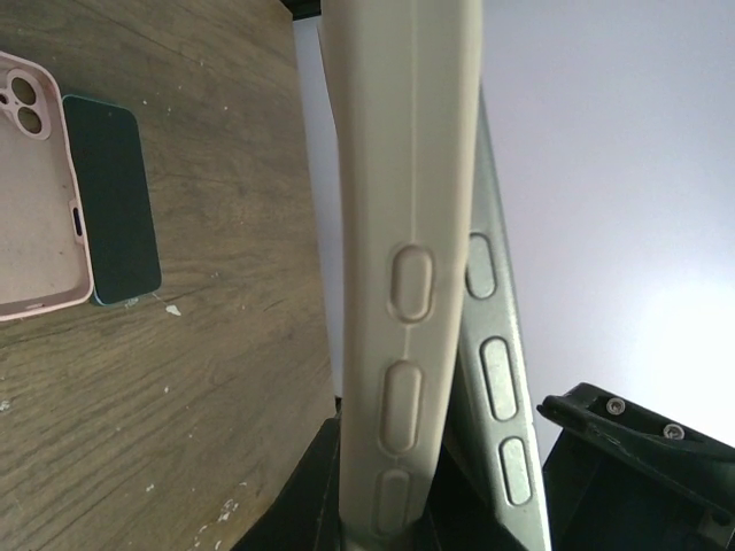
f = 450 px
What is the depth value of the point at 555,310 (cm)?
79.2 centimetres.
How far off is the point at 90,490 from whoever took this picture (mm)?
306 millimetres.
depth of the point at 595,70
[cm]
72.1 centimetres.
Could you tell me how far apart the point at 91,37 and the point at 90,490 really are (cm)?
32.8 centimetres.
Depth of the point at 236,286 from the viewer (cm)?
51.5 centimetres.
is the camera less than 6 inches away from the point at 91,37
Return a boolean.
False
